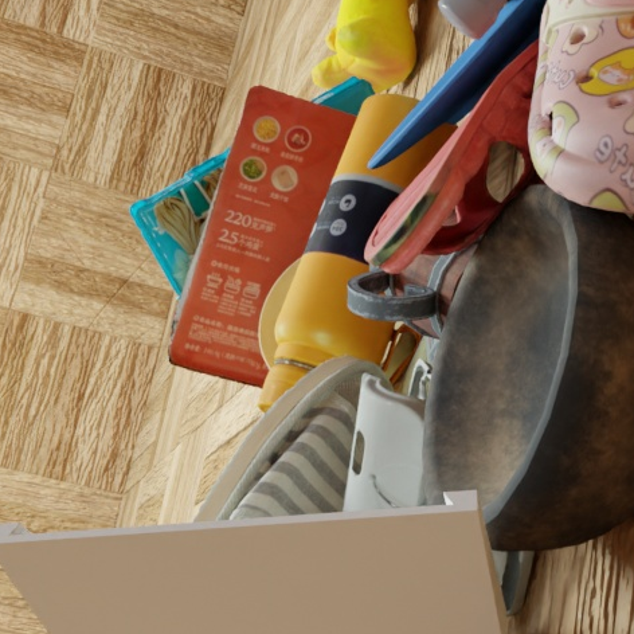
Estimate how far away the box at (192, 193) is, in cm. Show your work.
Edge pixels: (361, 79), (165, 277)
Actual size across the line of sight ≈ 23.9 cm
Size in pixels = sqrt((361 - 165)^2 + (277 - 79)^2) = 279 px
Focal length ≈ 1230 px
Depth = focal length * actual size / size in pixels = 1230 * 23.9 / 279 = 105.4 cm
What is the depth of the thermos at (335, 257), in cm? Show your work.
Edge pixels: (377, 94), (290, 387)
Actual size across the line of sight ≈ 20.8 cm
Size in pixels = sqrt((377 - 290)^2 + (387 - 94)^2) = 306 px
Depth = focal length * actual size / size in pixels = 1230 * 20.8 / 306 = 83.6 cm
